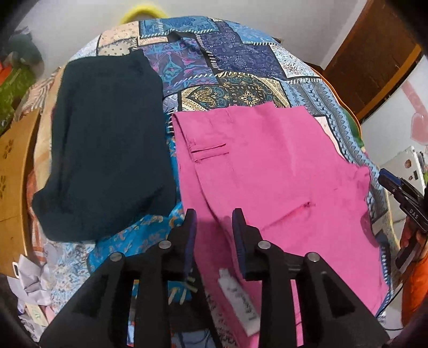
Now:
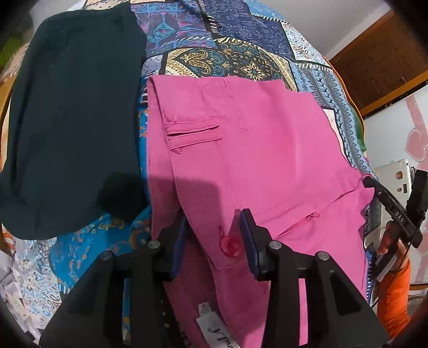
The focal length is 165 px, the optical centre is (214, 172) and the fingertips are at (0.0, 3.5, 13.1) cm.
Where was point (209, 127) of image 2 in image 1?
[218, 145]
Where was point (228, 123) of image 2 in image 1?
[233, 141]
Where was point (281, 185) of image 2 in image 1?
[278, 182]
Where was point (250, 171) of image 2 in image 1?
[252, 173]
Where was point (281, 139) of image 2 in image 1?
[276, 148]
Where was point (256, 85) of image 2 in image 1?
[252, 110]
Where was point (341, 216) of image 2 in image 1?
[338, 203]
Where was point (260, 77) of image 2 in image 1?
[255, 101]
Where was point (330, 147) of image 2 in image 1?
[324, 149]
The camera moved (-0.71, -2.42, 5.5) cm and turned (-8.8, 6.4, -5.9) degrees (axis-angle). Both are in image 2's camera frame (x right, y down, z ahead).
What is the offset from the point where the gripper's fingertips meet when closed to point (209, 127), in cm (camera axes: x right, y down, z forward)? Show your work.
Match in image 1: (218, 145)
Lens distortion: small
With the camera's turn undone = (218, 145) rotated by (8.8, -6.4, 5.9) degrees = (204, 118)
Shift in y = 118 - 127 = -9 px, too small to triangulate
Depth by eye: about 13.8 cm
Right of the camera: about -0.5 cm
Down from the camera: about -3.9 cm
From the fingertips = (right, down, depth) - fingertips = (-0.5, -3.9, 13.8) - (0.0, 3.5, 13.1) = (-0.5, -7.4, 0.7) cm
Between the fingers? no
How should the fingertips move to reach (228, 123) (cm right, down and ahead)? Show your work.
Match in image 1: (233, 141)
Lens distortion: small
With the camera's turn undone = (233, 141) rotated by (8.8, -6.4, 5.9) degrees = (219, 115)
Shift in x = 219 - 228 = -9 px, too small to triangulate
Depth by eye: about 15.1 cm
Right of the camera = (x - centre x) * depth / focal length = (228 - 214) * 15.1 / 165 = 1.3 cm
Down from the camera = (y - centre y) * depth / focal length = (123 - 172) * 15.1 / 165 = -4.5 cm
From the fingertips = (right, down, depth) - fingertips = (1.3, -4.5, 15.1) - (0.0, 3.5, 13.1) = (1.3, -8.0, 2.0) cm
Between the fingers? no
